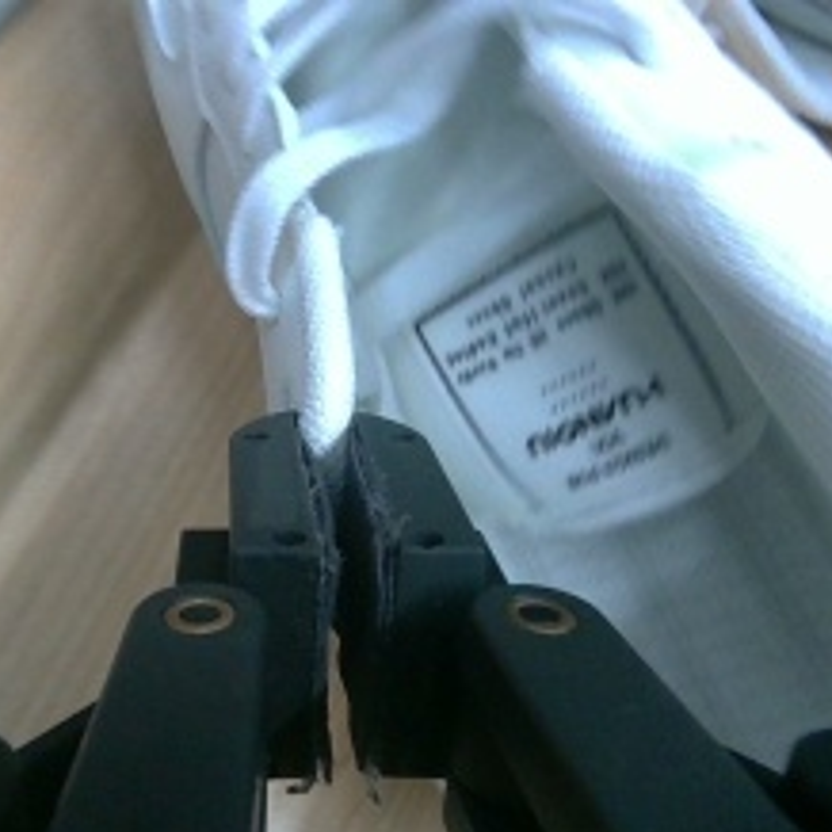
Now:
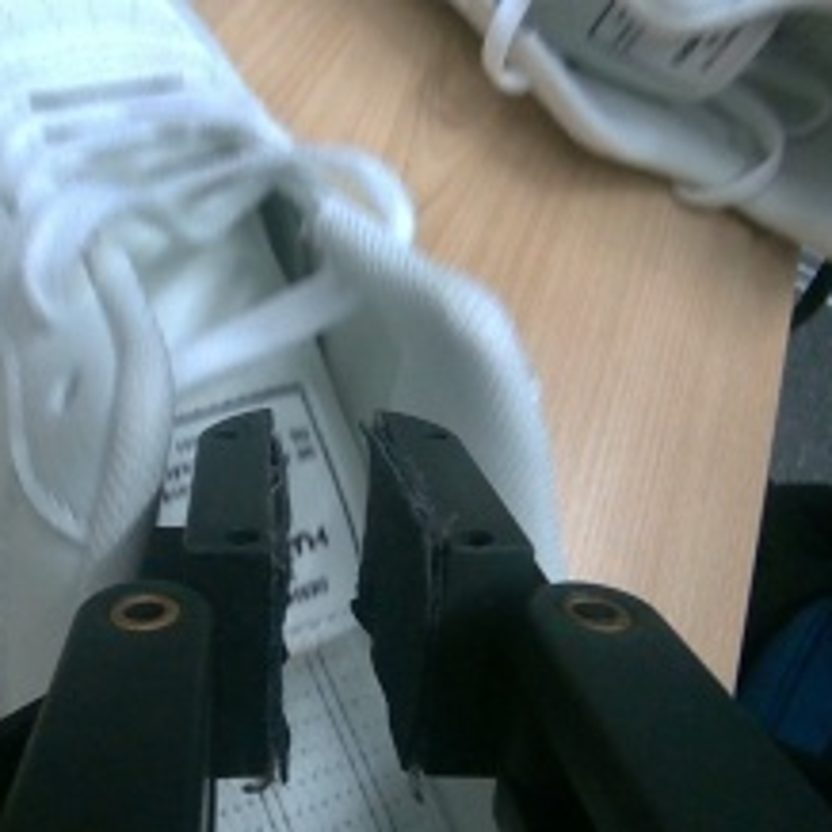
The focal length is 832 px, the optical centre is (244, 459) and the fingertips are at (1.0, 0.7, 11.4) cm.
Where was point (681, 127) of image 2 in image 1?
out of view
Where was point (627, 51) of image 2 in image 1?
[831, 4]
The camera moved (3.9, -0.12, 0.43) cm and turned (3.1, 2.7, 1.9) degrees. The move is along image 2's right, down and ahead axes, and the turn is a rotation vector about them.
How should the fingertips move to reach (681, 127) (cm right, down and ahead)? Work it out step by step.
Same point in image 1: out of view, so can't triangulate
Estimated depth: about 26.6 cm
Right of the camera: about 14.1 cm
Down from the camera: about -10.7 cm
From the fingertips = (right, down, depth) - fingertips = (14.1, -10.7, 26.6) - (1.0, 0.7, 11.4) = (13.1, -11.4, 15.2) cm
Between the fingers? no
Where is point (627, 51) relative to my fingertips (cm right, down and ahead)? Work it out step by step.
Same point in image 1: (831, 4)
Lens distortion: small
Corrected for the turn = (831, 4) rotated by (-3.1, -2.7, -1.9) degrees = (746, 56)
Parallax in x = 746 - 627 = 119 px
Pixels from centre = 746 - 244 = 502 px
Depth = (focal length * move right - pixels from centre * move ahead) / parallax = (832 * 3.9 - 502 * 0.43) / 119 = (3244.8 - 215.86) / 119 = 3028.94 / 119 = 25.5 cm
Right of the camera: about 11.8 cm
Down from the camera: about -12.6 cm
From the fingertips = (right, down, depth) - fingertips = (11.8, -12.6, 25.5) - (1.0, 0.7, 11.4) = (10.8, -13.3, 14.1) cm
Between the fingers? no
